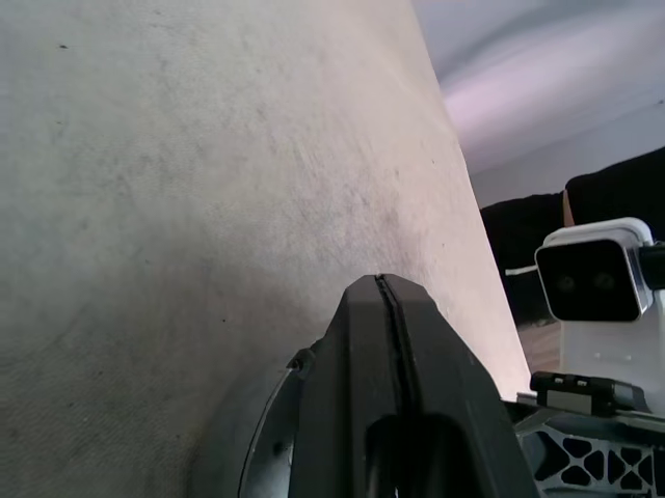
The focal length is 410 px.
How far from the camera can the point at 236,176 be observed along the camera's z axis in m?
0.137

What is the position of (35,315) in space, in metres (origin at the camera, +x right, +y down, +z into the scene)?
(-0.055, 0.012, 0.074)

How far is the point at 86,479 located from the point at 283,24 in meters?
0.207

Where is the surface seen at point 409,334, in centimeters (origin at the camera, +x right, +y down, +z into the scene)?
(1.3, 1.4, 6.8)

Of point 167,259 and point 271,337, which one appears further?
point 271,337

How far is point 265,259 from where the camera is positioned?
13.7 centimetres

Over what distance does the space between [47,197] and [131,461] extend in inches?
2.20

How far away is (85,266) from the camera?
84 mm

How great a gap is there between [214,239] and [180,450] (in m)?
0.056

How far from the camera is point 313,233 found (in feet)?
0.557

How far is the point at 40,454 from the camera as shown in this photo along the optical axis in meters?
0.068

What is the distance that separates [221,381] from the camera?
0.106 meters

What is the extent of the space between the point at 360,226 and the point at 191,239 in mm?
113

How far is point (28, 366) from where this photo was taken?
7.1 centimetres

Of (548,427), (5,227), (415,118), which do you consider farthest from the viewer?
(415,118)

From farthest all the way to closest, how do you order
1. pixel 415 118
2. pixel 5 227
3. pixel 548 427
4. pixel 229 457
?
1. pixel 415 118
2. pixel 548 427
3. pixel 229 457
4. pixel 5 227

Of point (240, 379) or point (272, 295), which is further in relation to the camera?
point (272, 295)

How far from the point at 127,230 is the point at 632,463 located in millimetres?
152

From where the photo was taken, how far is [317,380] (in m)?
0.064

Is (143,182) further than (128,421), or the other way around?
(143,182)

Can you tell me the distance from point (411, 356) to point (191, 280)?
6.7 cm

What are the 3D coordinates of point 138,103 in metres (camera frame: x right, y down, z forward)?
(-0.053, -0.041, 0.110)

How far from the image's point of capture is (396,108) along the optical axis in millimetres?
340
